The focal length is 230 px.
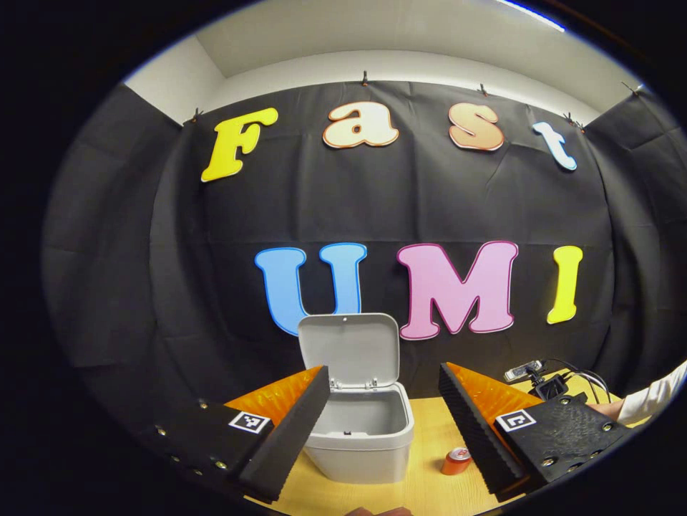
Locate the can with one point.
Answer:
(455,461)

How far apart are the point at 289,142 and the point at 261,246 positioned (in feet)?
1.310

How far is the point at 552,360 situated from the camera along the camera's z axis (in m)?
0.496

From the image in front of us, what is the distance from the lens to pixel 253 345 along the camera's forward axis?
2.327 ft

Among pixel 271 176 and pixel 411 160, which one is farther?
pixel 271 176

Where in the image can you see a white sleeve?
[661,390]

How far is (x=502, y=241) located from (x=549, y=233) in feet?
0.642

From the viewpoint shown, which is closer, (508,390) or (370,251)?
(508,390)

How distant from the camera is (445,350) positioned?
58.7cm

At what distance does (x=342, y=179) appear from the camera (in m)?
0.642

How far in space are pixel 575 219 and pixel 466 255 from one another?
484 mm

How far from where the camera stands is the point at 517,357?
53.1cm

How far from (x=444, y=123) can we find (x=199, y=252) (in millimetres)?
973

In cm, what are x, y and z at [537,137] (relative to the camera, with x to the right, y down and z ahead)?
(68.7, -53.0, 50.2)

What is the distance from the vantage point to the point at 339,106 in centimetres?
65.3

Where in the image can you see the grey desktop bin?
[361,444]

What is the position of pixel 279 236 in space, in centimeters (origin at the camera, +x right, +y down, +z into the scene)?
(-19.3, -7.1, 66.6)

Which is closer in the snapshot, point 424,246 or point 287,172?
point 424,246

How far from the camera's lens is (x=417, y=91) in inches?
23.72

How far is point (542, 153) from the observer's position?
1.639 ft
